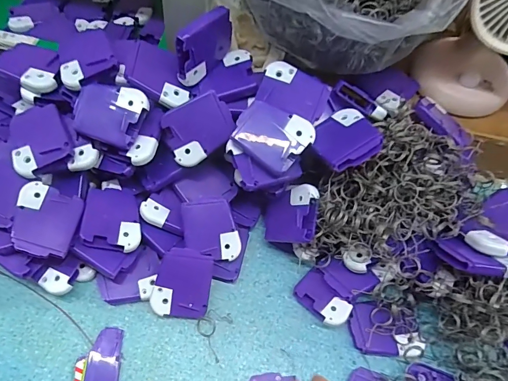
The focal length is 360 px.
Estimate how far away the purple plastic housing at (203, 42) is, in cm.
31.8
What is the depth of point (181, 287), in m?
0.328
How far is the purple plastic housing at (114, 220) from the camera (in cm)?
33.7
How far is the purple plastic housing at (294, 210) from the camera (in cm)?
34.1
